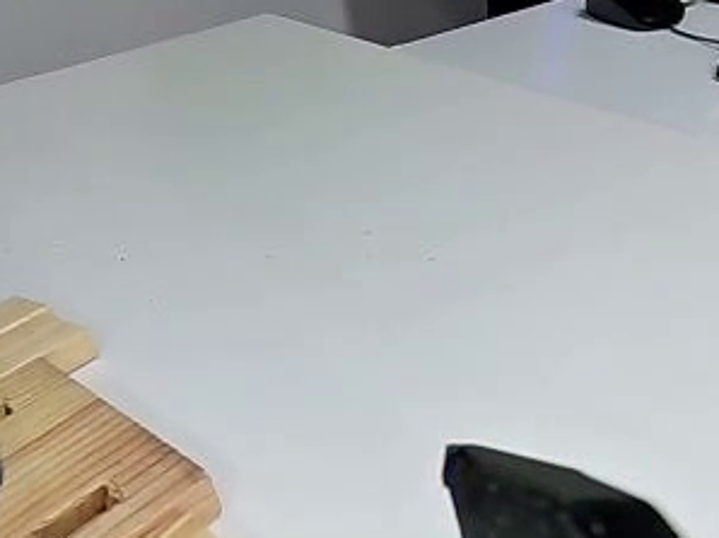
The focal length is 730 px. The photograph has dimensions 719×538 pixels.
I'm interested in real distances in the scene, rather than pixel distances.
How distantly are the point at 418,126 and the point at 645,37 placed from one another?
273 mm

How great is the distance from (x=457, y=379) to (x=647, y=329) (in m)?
0.10

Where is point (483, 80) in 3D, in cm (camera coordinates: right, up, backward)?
(10.5, 16.0, -72.1)

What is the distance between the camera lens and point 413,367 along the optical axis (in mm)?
370

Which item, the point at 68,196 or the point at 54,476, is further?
the point at 68,196

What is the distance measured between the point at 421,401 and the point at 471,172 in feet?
0.82

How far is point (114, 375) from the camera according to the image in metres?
0.37

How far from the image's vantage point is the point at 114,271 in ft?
1.52

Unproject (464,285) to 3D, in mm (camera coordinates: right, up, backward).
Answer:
(58, -11, -433)

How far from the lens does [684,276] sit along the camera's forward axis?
43.1 cm

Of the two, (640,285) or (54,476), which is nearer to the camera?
(54,476)

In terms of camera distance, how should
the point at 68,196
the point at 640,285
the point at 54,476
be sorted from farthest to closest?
the point at 68,196 → the point at 640,285 → the point at 54,476

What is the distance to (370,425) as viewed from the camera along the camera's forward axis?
334mm

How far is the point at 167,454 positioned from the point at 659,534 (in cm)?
24.1

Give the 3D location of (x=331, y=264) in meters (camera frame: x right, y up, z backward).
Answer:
(-0.017, 0.002, -0.460)

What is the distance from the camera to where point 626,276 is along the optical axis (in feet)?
1.42

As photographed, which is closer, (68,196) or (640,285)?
(640,285)

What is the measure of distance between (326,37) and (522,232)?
477mm

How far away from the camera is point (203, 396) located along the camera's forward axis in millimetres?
354

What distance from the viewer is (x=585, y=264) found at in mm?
448

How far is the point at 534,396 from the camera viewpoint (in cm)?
34.9

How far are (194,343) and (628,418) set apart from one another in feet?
0.71

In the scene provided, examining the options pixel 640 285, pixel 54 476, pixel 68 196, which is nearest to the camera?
pixel 54 476
